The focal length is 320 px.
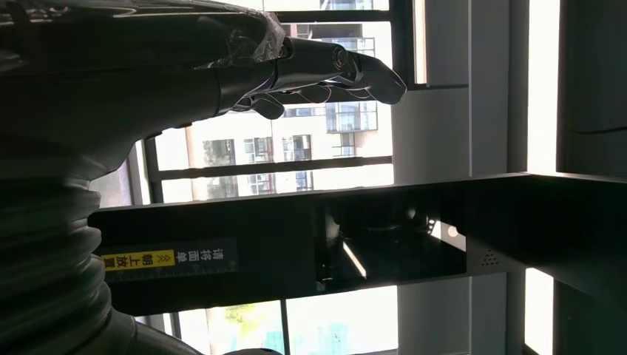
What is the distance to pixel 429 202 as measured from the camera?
50.1cm

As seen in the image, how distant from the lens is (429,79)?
2720 millimetres

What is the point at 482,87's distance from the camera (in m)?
2.553

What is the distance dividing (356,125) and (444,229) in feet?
7.867

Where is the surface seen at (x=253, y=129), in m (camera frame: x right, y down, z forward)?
(-0.520, -0.423, 2.765)

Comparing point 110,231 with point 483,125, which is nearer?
point 110,231

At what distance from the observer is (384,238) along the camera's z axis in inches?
19.42

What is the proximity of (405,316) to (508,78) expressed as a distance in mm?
2144

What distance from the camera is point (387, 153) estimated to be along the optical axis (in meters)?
2.873

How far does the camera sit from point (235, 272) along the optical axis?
472 mm

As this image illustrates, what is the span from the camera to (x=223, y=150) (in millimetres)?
2764

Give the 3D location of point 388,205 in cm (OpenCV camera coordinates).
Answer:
(11.5, 4.2, 49.4)

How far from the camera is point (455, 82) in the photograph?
8.944ft

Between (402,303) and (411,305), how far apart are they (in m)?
0.078

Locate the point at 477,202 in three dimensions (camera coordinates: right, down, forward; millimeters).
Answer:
(260, 37, 507)

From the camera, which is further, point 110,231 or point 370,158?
point 370,158

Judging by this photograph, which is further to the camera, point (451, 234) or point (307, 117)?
point (307, 117)

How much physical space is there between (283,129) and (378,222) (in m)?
2.376

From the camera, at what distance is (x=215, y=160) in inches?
109.02

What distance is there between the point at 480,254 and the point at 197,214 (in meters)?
0.443

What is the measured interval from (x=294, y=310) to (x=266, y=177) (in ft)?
3.817
